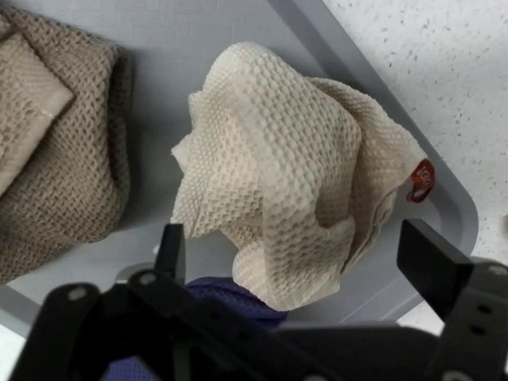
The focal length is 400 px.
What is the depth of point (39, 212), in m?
0.226
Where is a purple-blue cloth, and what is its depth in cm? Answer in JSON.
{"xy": [241, 295], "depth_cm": 28.7}
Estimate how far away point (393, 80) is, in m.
0.264
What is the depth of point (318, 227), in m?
0.190
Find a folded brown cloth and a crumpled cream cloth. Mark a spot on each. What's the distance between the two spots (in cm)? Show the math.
Folded brown cloth: at (27, 152), depth ~ 20.2 cm
Crumpled cream cloth: at (284, 159), depth ~ 18.4 cm
Offset across the image ~ 12.7 cm
Depth offset = 20.2 - 18.4 = 1.8 cm
Straight-line distance = sqrt(offset across the image**2 + depth offset**2) = sqrt(12.7**2 + 1.8**2) = 12.8 cm
